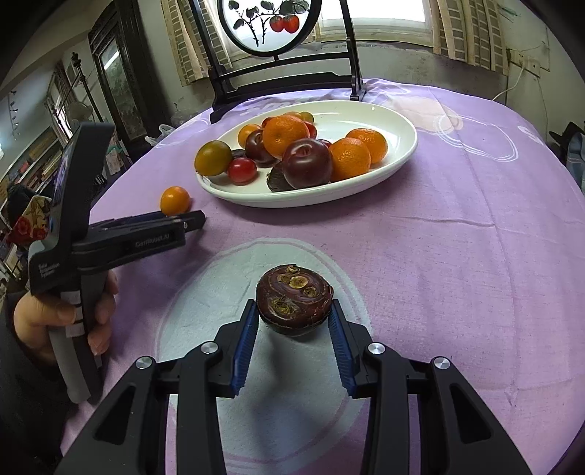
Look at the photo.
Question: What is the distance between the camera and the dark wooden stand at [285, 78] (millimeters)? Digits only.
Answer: 402

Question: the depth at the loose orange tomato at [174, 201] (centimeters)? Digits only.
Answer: 21.9

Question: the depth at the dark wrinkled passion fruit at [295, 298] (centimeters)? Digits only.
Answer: 10.9

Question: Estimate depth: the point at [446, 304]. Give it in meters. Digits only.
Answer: 0.118

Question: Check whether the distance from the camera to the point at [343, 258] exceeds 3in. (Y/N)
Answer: Y

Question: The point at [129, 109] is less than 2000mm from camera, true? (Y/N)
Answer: Y

